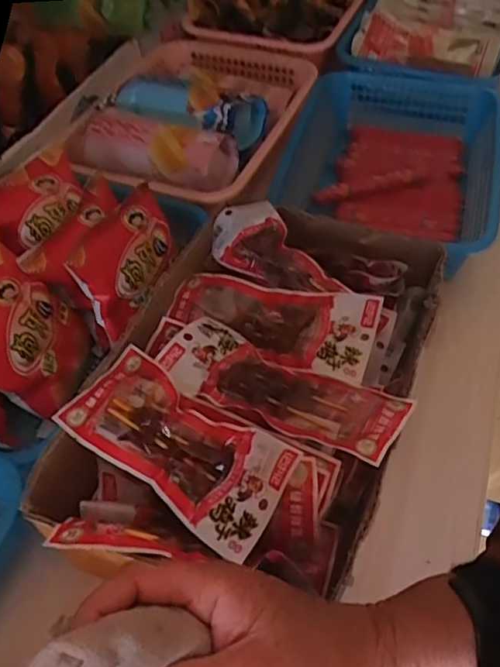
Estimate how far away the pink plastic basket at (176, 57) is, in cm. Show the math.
Edge pixels: (74, 168), (317, 68)
Real size: about 33.6 cm
Size in the image = sqrt((317 - 74)^2 + (168 - 68)^2) = 263 px
Focal length: about 590 px
Distance from the camera = focal length * real size / size in the image = 590 * 33.6 / 263 = 75.4 cm
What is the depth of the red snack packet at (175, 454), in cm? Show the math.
Edge pixels: (76, 396), (269, 520)
Real size: about 16.7 cm
Size in the image = sqrt((269 - 76)^2 + (520 - 396)^2) = 229 px
Distance from the camera = focal length * real size / size in the image = 590 * 16.7 / 229 = 43.0 cm
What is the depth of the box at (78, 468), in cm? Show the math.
Edge pixels: (211, 224), (104, 576)
Real size: about 31.9 cm
Size in the image = sqrt((211 - 104)^2 + (576 - 224)^2) = 368 px
Distance from the camera = focal length * real size / size in the image = 590 * 31.9 / 368 = 51.1 cm
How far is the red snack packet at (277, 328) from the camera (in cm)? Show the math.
Edge pixels: (177, 290), (373, 346)
Real size: about 18.2 cm
Size in the image = sqrt((373 - 177)^2 + (346 - 290)^2) = 204 px
Distance from the camera = focal length * real size / size in the image = 590 * 18.2 / 204 = 52.6 cm
